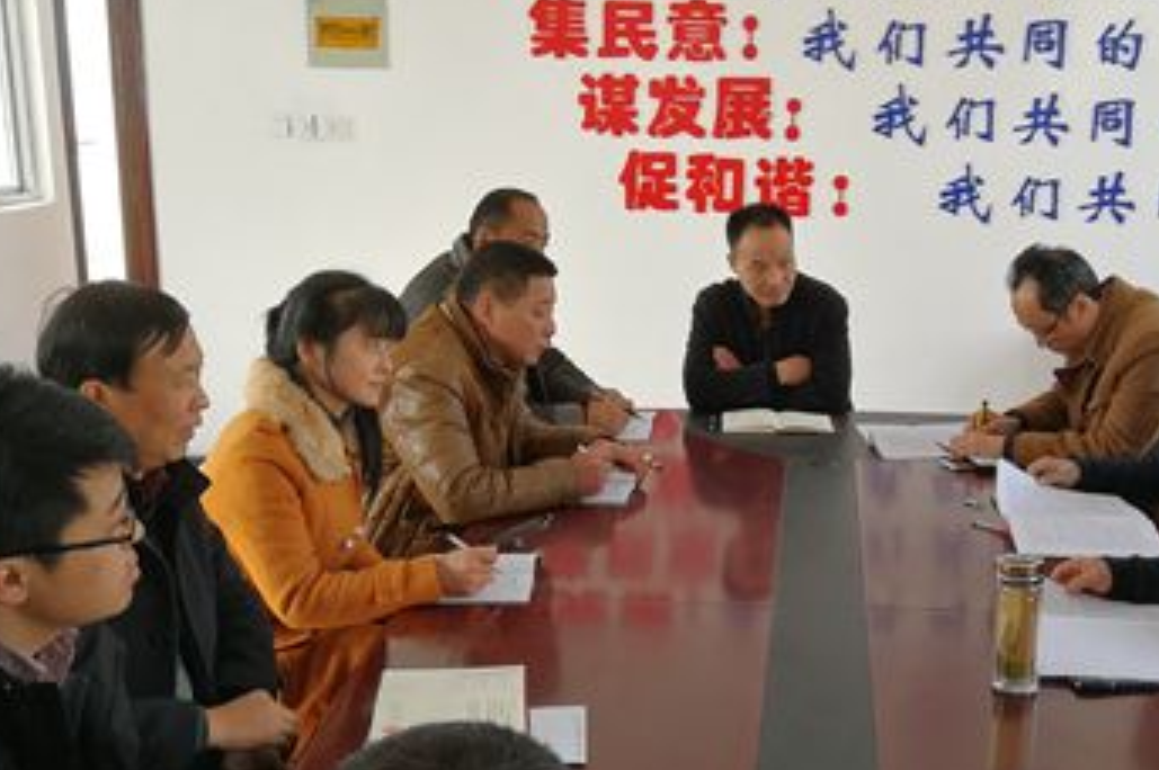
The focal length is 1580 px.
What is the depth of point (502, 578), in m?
2.73
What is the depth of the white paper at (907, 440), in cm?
379.5
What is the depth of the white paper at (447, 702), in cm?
218.8
